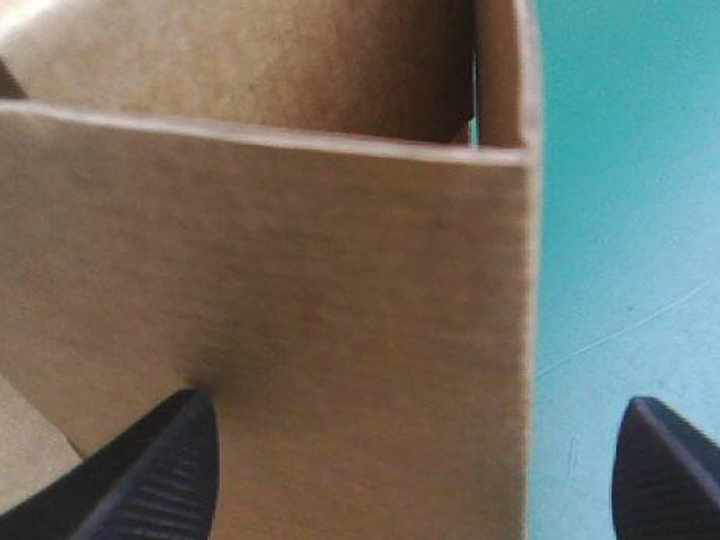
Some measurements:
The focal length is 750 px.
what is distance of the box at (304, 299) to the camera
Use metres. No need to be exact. Roughly 0.10 m.
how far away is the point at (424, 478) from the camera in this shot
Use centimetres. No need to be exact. Roughly 14 cm.
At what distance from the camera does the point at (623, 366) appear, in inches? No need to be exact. Roughly 10 in.
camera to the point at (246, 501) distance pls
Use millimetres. Roughly 175 mm.
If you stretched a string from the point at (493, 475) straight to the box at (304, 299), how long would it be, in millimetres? Roughly 51 mm.
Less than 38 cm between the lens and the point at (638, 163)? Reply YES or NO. YES.
